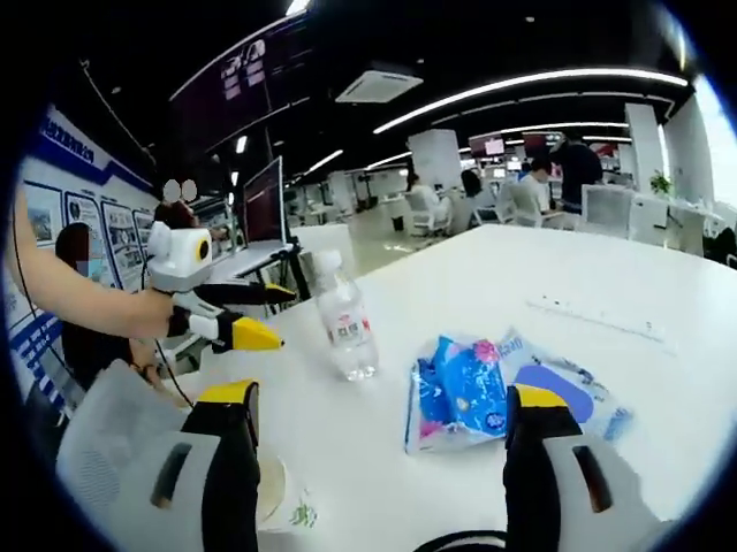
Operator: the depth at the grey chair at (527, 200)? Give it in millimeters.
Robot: 1961 millimeters
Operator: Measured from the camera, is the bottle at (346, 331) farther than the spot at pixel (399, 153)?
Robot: no
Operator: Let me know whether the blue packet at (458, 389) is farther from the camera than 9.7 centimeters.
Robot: yes
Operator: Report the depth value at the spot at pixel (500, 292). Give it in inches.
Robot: 17.6 inches
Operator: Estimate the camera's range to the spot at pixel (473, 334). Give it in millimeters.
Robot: 353 millimeters
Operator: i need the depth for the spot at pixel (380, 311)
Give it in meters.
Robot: 0.495 meters
